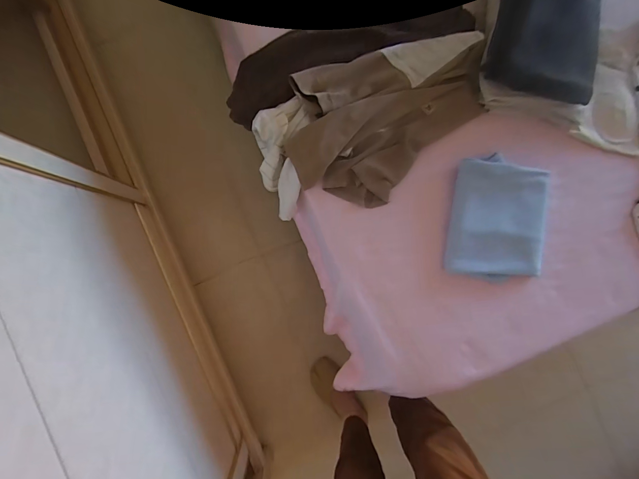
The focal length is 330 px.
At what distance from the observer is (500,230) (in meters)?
0.542

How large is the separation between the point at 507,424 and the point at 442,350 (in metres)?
0.916

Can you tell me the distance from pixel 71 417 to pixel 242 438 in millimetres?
566

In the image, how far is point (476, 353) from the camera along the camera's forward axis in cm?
56.3

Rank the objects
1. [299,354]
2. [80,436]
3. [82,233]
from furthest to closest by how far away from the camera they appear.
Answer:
[299,354]
[82,233]
[80,436]

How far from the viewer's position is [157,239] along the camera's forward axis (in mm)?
852

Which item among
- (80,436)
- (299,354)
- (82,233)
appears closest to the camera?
(80,436)

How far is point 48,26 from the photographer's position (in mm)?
913

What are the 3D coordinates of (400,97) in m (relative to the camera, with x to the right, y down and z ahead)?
(0.139, -0.245, 0.571)

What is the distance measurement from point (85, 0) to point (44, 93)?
35.9cm

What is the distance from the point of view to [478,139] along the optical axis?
1.913 feet

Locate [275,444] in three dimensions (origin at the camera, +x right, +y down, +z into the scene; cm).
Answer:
(-13.2, 61.9, 99.6)

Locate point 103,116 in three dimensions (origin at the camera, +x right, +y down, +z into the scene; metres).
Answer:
(-0.588, -0.336, 0.902)

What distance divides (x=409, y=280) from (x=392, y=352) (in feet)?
0.427

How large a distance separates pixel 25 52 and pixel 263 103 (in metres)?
1.020

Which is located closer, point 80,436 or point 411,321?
point 80,436

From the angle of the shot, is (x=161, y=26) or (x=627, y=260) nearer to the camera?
(x=627, y=260)

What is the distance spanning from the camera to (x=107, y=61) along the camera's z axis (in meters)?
0.972

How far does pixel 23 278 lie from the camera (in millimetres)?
413

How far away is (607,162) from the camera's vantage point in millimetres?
592

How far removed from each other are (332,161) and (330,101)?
0.098 metres

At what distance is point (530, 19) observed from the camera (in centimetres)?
51.2

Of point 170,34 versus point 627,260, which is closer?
point 627,260
